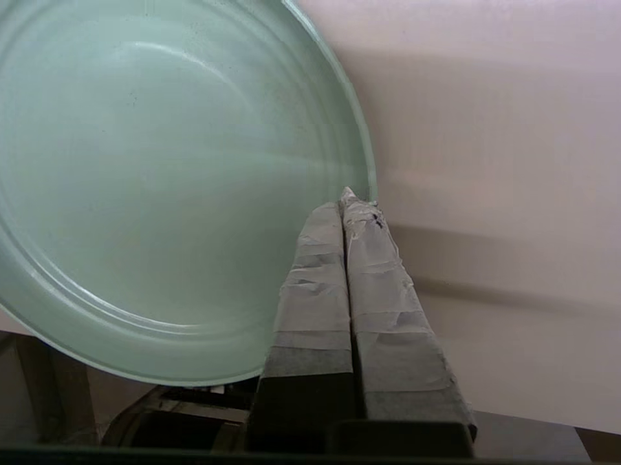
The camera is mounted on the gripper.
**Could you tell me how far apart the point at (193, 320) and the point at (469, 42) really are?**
Approximately 17 centimeters.

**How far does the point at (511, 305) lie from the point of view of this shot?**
Approximately 18 centimeters.

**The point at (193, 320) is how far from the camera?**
Approximately 21 centimeters.

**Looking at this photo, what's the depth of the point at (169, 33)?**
Approximately 15 centimeters.

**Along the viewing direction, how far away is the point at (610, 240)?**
Approximately 17 centimeters.

